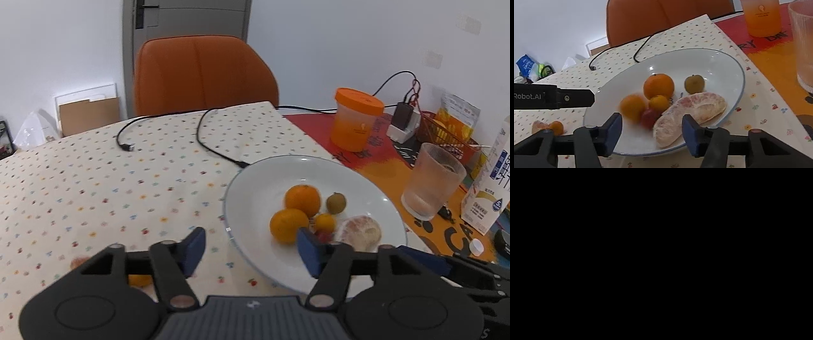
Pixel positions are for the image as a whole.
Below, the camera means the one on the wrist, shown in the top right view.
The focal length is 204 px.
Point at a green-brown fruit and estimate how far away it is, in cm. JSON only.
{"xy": [695, 83], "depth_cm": 25.5}
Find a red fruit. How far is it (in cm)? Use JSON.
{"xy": [649, 118], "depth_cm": 23.8}
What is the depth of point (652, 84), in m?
0.272
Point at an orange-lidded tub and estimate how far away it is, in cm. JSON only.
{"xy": [761, 7], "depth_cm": 32.4}
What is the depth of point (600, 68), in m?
0.506
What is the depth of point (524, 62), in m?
1.747
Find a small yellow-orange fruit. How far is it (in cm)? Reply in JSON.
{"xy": [659, 102], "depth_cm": 24.6}
